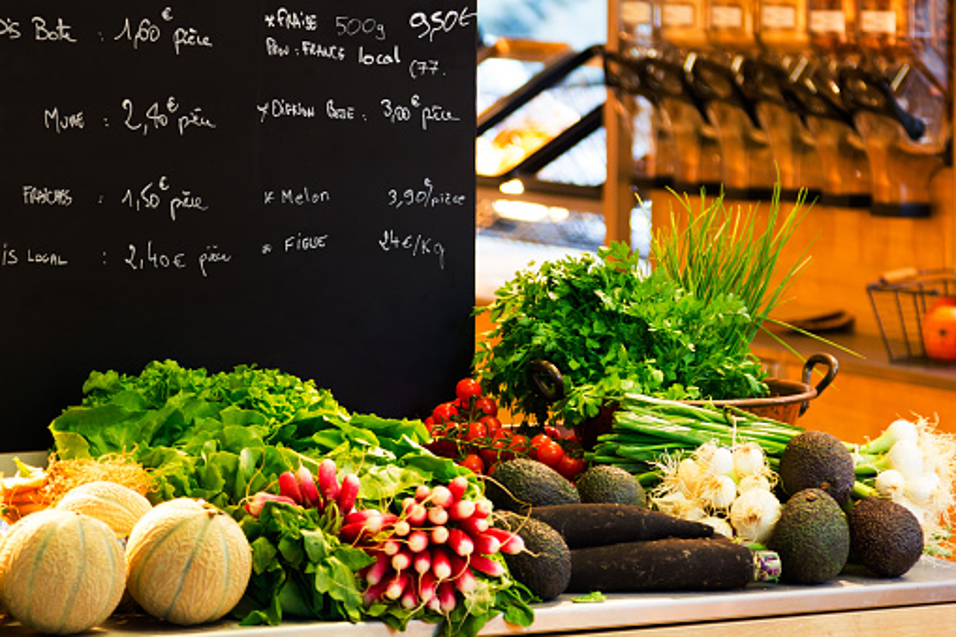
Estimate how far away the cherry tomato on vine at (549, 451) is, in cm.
259.0
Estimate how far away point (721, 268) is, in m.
2.85
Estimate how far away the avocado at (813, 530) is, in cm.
233.3
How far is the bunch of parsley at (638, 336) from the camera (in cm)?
271.0
